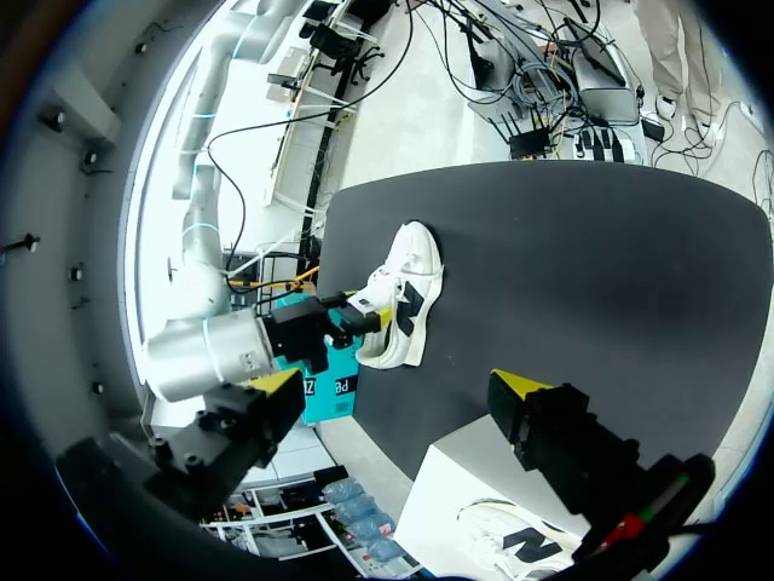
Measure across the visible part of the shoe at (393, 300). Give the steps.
Physical size ≈ 28.3 cm
Opposite edges: (374, 367), (416, 221)
Apparent size = √((416 − 374)² + (367 − 221)²) = 152 px
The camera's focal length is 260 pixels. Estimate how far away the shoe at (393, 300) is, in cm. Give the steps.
Distance = focal length × physical size / apparent size = 260 × 28.3 / 152 = 48.4 cm
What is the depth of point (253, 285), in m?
2.355
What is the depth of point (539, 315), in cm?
31.2
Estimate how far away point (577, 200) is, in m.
0.267
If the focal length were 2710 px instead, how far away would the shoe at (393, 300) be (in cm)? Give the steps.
Distance = focal length × physical size / apparent size = 2710 × 28.3 / 152 = 504.6 cm
